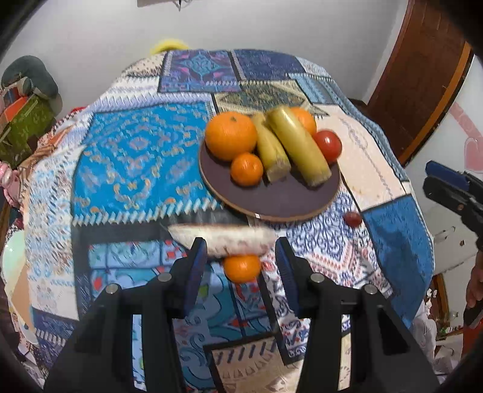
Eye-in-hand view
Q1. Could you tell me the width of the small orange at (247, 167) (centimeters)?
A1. 3.7

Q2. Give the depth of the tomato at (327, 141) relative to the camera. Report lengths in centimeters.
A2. 22.3

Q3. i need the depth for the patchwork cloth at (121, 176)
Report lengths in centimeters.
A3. 20.8

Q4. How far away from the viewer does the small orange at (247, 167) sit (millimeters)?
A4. 205

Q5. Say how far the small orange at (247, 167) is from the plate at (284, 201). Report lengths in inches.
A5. 2.4

